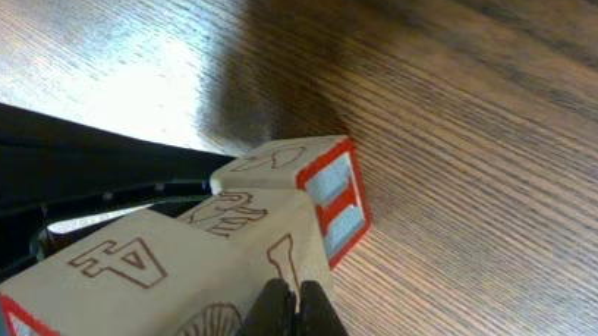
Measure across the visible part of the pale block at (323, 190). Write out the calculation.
Real span ≈ 3.9 cm
Edge pixels: (257, 149), (370, 220)
Apparent span = √((370 − 257)² + (220 − 149)²) = 133 px
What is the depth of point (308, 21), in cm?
13.5
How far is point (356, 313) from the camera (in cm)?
15.9
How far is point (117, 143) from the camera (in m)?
0.128
